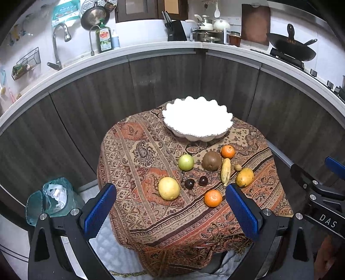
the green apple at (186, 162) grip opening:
4.9 cm
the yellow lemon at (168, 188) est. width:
5.6 cm
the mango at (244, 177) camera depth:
33.0 cm
